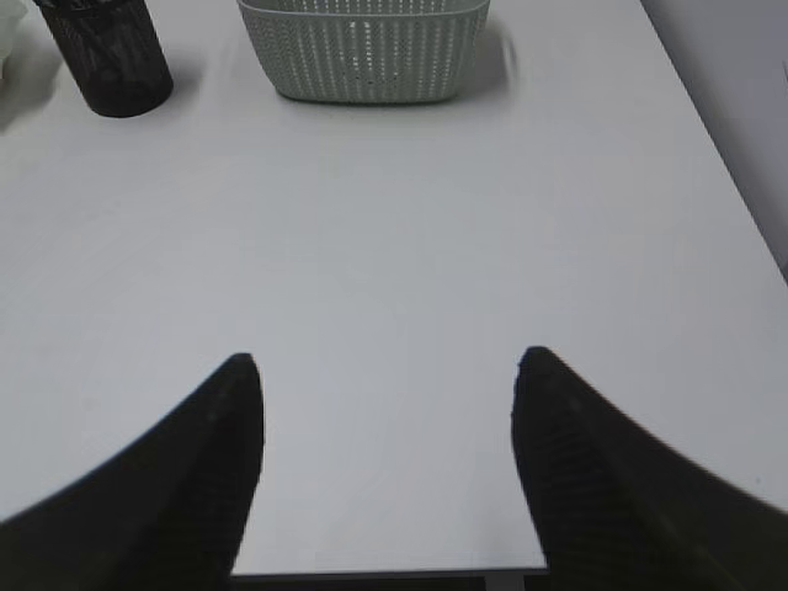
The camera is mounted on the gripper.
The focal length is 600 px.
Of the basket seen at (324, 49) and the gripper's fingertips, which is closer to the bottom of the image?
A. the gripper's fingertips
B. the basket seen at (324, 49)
A

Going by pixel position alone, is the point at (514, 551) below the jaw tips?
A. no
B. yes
B

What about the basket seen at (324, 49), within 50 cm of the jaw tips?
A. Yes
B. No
A

